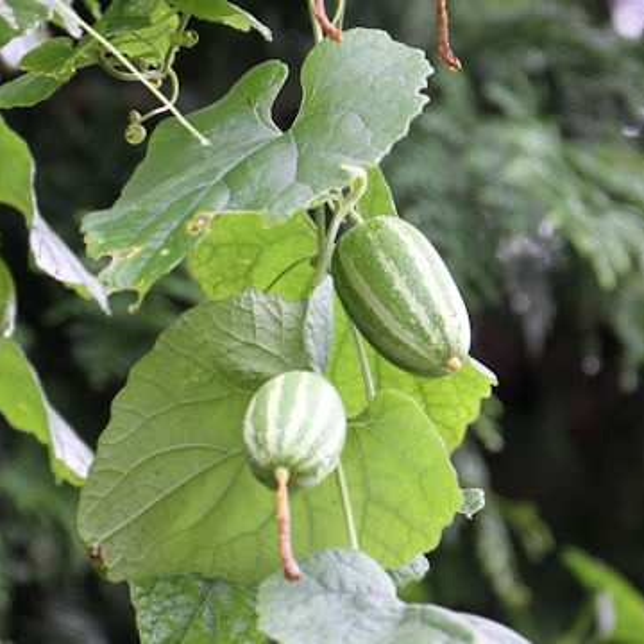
Q: camera to the unripe gourd at (294, 440) distance pls
A: 89.7 cm B: 28.3 cm C: 50.3 cm D: 159.7 cm
A: C
Q: Quick one: depth of the green foliage at (215, 476)?
A: 124.4 cm B: 58.9 cm
A: B
Q: So how far away from us is the elongated striped fruit at (401, 297) in this picture?
A: 54.8 cm B: 34.1 cm
A: A
Q: Which is at less depth: point (347, 374) or point (281, 206)?
A: point (347, 374) B: point (281, 206)
A: B
Q: So how far away from us is point (211, 353) in this picture?
A: 313.5 cm B: 178.6 cm C: 101.7 cm D: 57.9 cm
A: D
Q: Distance from the elongated striped fruit at (401, 297) to the green foliage at (215, 476)?
A: 10.4 cm B: 15.2 cm
A: A
Q: How distant is point (158, 253) from the unripe gourd at (294, 440)?
A: 8.0 cm B: 12.8 cm
A: A
